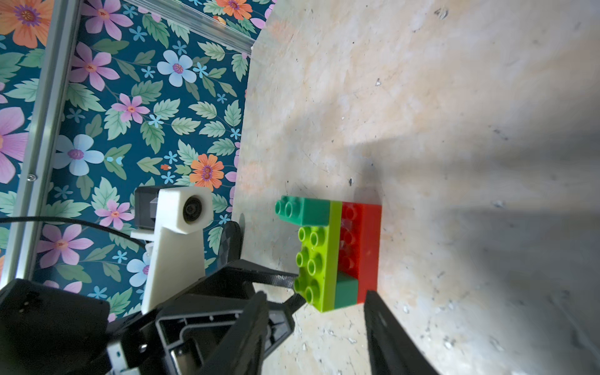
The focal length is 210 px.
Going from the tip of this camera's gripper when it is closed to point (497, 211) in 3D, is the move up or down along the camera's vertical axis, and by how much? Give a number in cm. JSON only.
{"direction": "up", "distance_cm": 3.8}

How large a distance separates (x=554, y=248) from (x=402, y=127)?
0.094 meters

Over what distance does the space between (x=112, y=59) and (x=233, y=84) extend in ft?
0.940

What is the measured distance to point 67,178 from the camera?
18.49 inches

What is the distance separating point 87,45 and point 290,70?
0.531 meters

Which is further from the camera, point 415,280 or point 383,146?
point 383,146

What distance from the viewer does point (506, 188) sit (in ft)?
0.317

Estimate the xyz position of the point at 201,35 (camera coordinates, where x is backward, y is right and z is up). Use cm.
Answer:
(-60.5, -31.2, 39.4)

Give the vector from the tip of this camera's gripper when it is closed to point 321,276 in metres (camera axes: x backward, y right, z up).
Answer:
(-0.032, 0.007, -0.002)

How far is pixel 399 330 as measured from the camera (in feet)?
0.231

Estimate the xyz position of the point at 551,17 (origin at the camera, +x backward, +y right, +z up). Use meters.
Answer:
(-0.090, 0.104, 0.067)

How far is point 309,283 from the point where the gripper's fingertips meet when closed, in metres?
0.039

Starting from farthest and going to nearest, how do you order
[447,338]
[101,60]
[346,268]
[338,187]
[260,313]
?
[101,60]
[338,187]
[346,268]
[447,338]
[260,313]

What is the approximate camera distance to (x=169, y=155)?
0.578m

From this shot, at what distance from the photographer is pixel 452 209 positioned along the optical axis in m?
0.115

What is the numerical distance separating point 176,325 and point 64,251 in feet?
1.925

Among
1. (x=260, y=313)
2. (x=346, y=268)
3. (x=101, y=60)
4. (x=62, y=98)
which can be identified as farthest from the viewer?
(x=101, y=60)

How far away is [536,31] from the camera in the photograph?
94 millimetres

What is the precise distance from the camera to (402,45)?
15.5 cm

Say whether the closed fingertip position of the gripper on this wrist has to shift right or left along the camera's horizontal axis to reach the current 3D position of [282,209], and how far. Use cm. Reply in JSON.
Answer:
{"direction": "left", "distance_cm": 1.8}

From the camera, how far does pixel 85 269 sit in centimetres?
49.2

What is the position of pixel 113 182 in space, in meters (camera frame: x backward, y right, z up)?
(-0.513, -0.479, -0.001)

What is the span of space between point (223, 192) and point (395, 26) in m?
0.605

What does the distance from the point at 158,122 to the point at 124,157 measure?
0.372 feet

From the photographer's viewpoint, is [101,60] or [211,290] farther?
[101,60]

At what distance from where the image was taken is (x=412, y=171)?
13.7 cm
